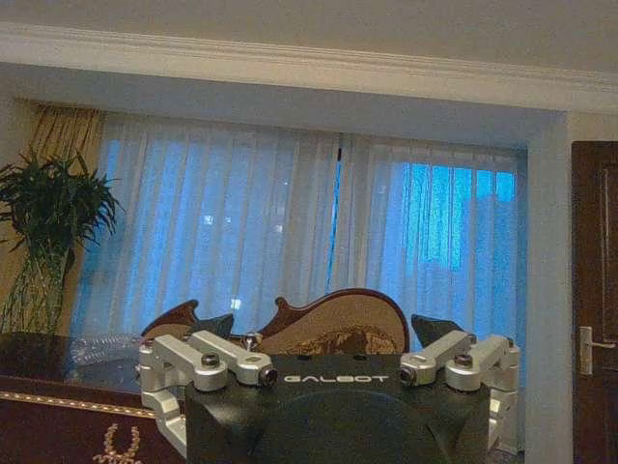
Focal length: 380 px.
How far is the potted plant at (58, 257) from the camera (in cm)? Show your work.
Actual size ≈ 105.3 cm
Endpoints: (58, 157), (58, 322)
Size in the image = 322 - 157 = 165 px
Depth = focal length · actual size / size in the image = 380 · 105.3 / 165 = 242.5 cm
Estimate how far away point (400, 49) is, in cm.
221.4
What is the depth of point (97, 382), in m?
0.749
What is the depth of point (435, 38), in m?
2.080
